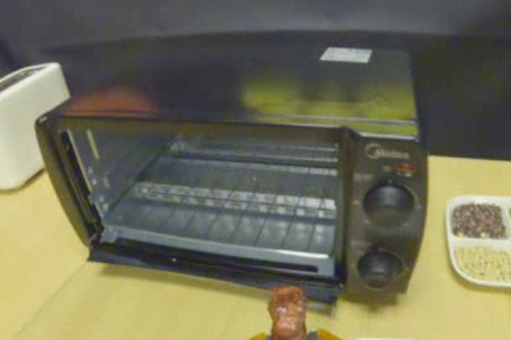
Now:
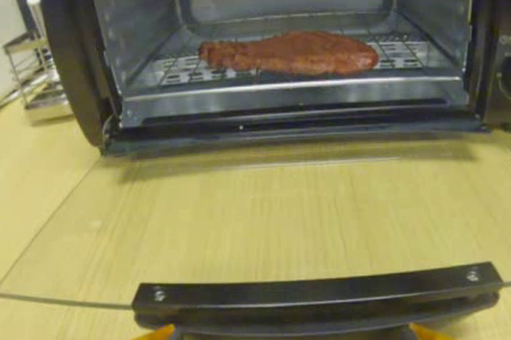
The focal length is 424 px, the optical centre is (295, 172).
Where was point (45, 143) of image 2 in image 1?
[67, 224]
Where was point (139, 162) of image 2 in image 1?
[113, 264]
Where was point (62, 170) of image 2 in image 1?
[71, 253]
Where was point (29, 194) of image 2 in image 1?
[48, 268]
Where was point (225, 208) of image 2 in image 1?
[148, 313]
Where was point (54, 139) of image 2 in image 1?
hidden
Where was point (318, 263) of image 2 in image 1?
out of view
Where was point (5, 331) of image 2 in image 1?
out of view
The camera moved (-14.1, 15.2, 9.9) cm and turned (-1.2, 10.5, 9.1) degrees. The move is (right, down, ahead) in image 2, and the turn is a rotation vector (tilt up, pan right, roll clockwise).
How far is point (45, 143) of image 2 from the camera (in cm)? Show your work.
In image 1: (67, 224)
Lens distortion: too large to triangulate
Estimated depth ~ 33.4 cm
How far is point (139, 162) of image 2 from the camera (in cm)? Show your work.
In image 1: (113, 264)
Lens distortion: too large to triangulate
Estimated depth ~ 29.0 cm
